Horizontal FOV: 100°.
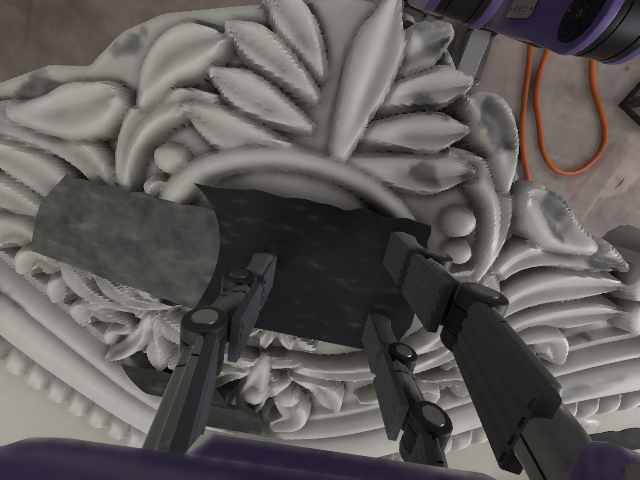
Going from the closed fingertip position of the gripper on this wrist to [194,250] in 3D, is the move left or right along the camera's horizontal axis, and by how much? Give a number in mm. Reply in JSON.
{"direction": "left", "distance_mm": 83}

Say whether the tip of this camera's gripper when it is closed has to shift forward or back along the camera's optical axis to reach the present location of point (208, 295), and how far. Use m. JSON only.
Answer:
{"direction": "forward", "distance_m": 0.033}

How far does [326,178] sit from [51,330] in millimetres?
224

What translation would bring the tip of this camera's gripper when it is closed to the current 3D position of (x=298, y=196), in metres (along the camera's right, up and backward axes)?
(-0.016, 0.056, -0.019)

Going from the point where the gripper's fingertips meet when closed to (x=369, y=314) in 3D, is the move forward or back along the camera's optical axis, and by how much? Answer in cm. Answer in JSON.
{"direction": "forward", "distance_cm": 2.3}

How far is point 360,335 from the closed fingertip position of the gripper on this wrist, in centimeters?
6.0

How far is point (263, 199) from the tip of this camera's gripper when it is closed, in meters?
0.07

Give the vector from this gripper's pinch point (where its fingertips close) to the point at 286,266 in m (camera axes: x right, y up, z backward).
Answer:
(-0.025, 0.013, -0.029)

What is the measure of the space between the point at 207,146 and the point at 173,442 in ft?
0.49

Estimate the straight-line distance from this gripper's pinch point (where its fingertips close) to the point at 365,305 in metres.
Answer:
0.05

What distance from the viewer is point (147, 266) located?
17.2 cm

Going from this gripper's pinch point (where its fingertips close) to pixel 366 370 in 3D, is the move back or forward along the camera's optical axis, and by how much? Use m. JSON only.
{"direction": "forward", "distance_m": 0.052}

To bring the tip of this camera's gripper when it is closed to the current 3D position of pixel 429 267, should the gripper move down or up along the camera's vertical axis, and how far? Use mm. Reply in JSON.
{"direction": "up", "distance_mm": 19}

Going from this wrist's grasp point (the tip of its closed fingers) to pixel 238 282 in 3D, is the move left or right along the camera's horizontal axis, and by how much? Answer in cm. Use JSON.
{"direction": "left", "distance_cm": 3.9}

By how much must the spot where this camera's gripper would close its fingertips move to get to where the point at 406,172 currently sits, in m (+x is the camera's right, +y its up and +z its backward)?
(0.048, 0.070, -0.015)

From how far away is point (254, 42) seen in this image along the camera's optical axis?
14.0 centimetres

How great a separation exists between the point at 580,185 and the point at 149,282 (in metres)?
1.22

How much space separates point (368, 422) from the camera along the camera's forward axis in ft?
0.71

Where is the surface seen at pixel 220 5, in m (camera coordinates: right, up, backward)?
(-0.278, 0.654, -0.747)

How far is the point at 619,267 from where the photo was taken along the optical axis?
6.88 inches
